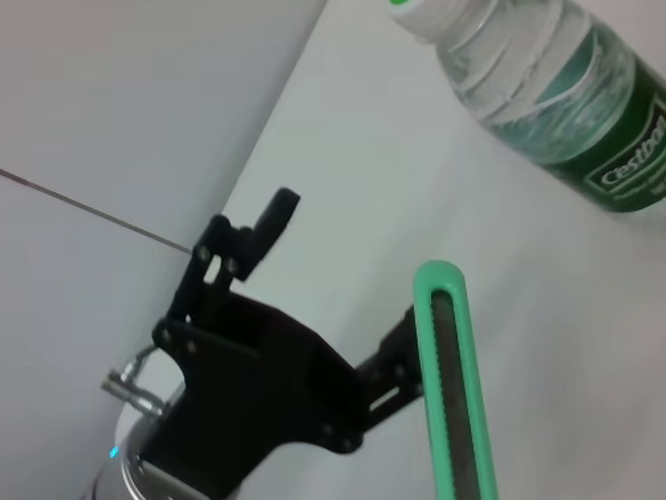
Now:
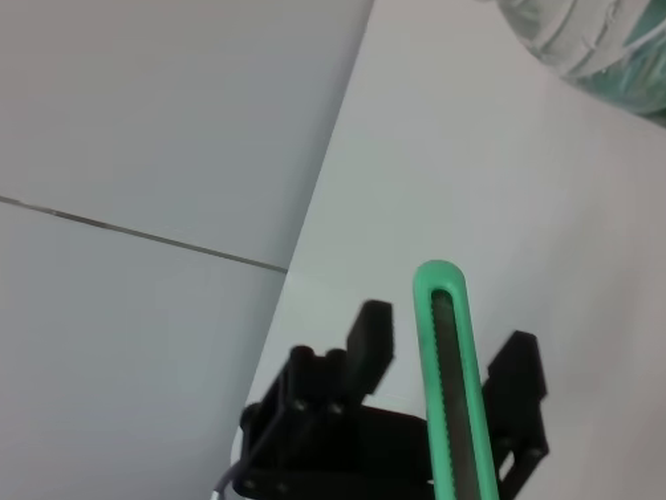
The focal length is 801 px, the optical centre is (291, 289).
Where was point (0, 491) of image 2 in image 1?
out of view
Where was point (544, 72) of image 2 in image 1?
[463, 114]
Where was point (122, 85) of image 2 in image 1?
[60, 46]
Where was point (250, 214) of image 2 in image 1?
[167, 193]
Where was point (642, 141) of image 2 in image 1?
[537, 186]
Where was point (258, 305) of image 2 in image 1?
[162, 283]
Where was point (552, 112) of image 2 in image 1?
[464, 146]
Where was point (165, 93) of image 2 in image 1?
[101, 61]
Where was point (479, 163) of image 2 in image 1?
[393, 182]
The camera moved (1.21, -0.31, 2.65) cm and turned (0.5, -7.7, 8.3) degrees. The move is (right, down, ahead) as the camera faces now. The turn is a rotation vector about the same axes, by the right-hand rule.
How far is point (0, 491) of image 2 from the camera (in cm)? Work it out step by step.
In image 1: out of view, so can't triangulate
Depth ~ 73.6 cm
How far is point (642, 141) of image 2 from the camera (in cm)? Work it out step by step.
In image 1: (537, 186)
Lens distortion: small
Corrected for the turn = (537, 186) rotated by (-0.5, 7.7, -8.3) degrees = (642, 144)
Disparity in y = 144 - 141 = 3 px, too small to triangulate
Depth ~ 40.5 cm
